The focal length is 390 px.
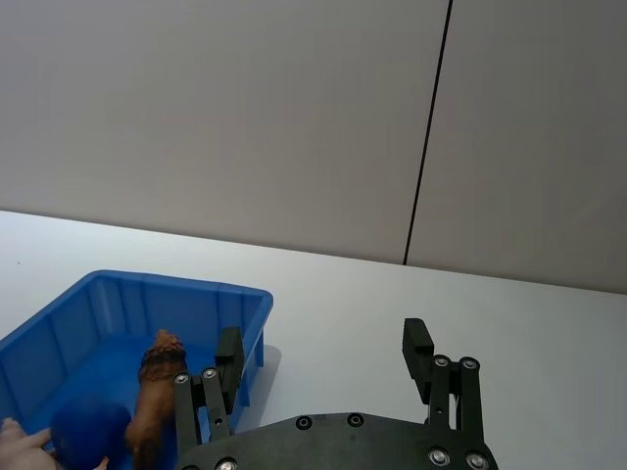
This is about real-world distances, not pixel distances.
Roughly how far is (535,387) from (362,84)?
1.254 ft

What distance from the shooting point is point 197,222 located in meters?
0.595

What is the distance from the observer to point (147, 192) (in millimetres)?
586

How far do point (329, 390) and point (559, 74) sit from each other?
0.427 metres

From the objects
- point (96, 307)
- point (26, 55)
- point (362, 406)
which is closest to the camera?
point (362, 406)

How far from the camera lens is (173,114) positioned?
0.529 metres

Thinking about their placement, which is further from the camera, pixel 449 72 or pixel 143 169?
pixel 143 169

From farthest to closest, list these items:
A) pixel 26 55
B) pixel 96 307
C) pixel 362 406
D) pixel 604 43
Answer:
pixel 26 55, pixel 604 43, pixel 96 307, pixel 362 406

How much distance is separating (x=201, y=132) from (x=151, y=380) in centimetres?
35.9

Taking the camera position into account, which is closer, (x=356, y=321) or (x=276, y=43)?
(x=356, y=321)

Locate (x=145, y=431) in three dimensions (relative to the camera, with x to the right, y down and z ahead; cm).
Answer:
(-11.1, 13.1, 25.5)

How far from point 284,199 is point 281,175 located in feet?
0.115

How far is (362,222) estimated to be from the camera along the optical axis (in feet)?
1.812

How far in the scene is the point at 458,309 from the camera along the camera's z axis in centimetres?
47.4

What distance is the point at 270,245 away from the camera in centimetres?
59.1

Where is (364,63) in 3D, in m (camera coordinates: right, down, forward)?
(0.064, -0.209, 0.466)

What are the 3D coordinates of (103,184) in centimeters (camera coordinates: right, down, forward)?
(-32.3, -7.9, 59.2)

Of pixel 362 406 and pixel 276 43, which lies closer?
pixel 362 406

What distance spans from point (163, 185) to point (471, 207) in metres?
0.443

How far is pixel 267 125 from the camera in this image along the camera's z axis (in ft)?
1.695

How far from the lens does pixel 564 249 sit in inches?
20.33

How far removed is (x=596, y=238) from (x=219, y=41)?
548 mm

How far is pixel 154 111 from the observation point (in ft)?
1.742
